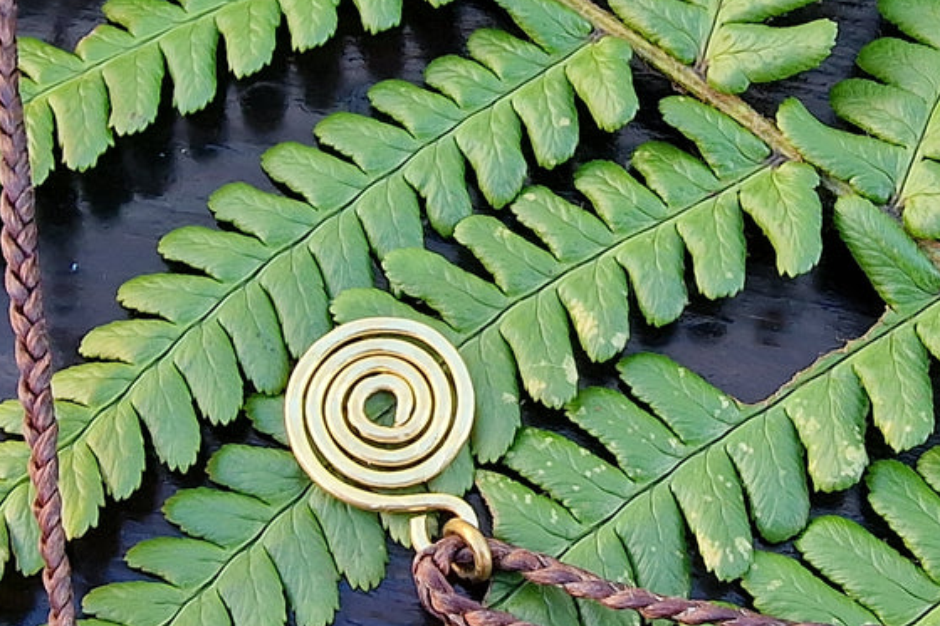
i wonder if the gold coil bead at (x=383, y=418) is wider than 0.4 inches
Yes.
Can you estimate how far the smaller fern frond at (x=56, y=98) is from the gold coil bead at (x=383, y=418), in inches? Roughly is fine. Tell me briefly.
Just about 2 inches.
